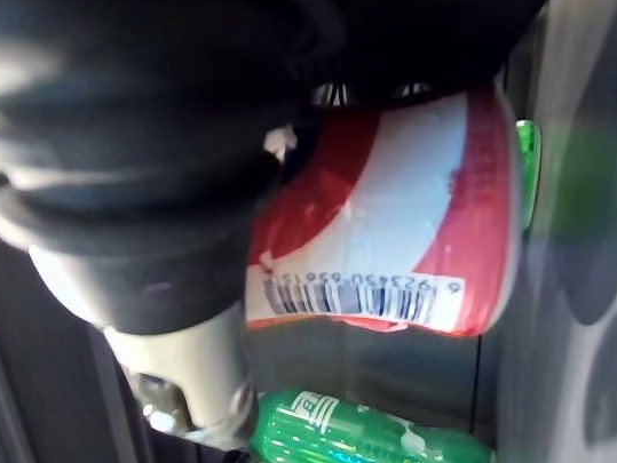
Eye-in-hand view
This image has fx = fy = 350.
What's the depth of the surface at (568, 301) in this frame? roughly 109 mm
Let me check the distance from the surface at (151, 314) to the surface at (365, 432). roughly 264 mm
Judging from the image, how far is the surface at (220, 423) from the surface at (568, 301)? roughly 110 mm
At what distance from the camera does the surface at (151, 314) appear? roughly 65 mm
Report the depth value at the surface at (580, 44). roughly 127 mm
Find the distance between the surface at (365, 432) and the camera. roughly 271 mm
Is the surface at (6, 102) more remote from the camera than the surface at (368, 308)? no
